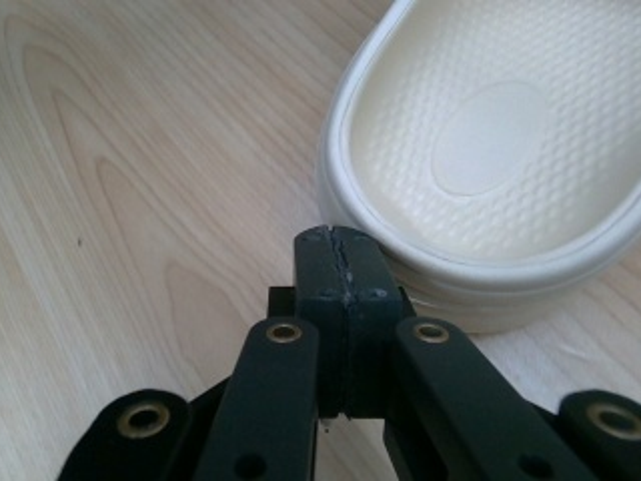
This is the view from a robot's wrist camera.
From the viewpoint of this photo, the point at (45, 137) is 18 centimetres away.
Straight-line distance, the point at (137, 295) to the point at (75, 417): 4 centimetres.
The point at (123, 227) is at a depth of 16 centimetres.
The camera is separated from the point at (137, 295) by 15 centimetres.
